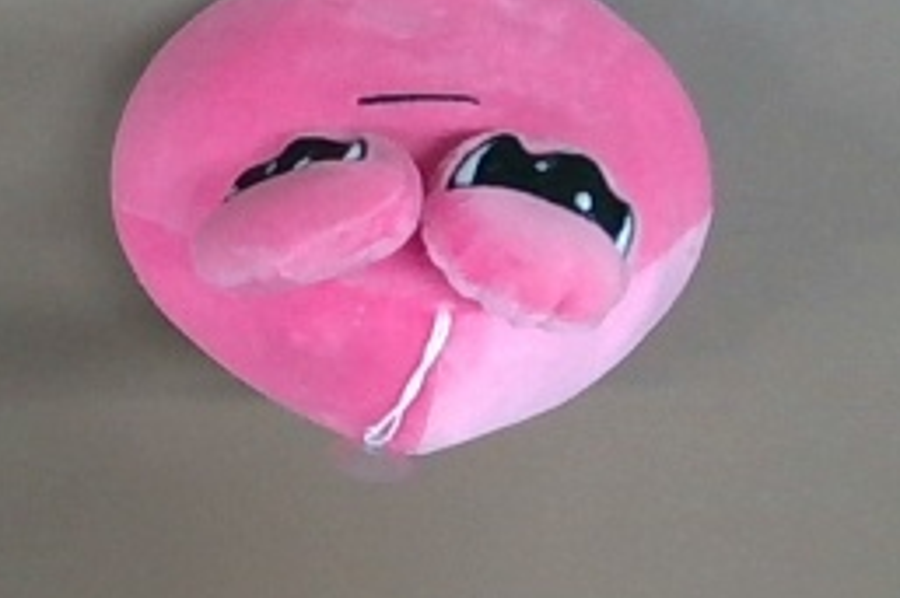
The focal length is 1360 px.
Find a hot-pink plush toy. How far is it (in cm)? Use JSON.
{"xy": [411, 180], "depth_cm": 33.5}
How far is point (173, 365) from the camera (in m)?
0.544
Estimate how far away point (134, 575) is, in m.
0.573
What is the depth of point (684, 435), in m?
0.533
